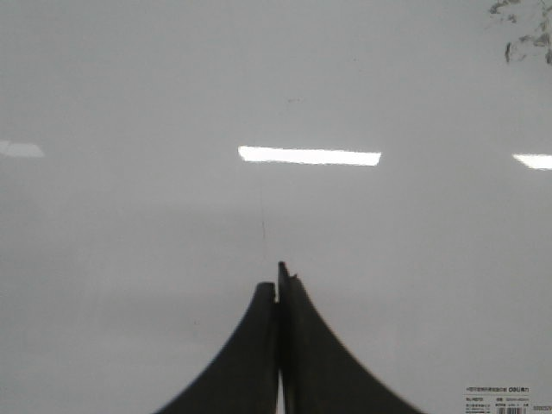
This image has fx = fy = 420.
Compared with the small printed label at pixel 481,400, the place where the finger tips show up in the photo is higher.
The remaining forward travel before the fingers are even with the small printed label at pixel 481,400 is 6 inches.
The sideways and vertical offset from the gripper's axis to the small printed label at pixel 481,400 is 6 inches right and 7 inches down.
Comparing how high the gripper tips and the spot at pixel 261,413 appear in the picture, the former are higher.
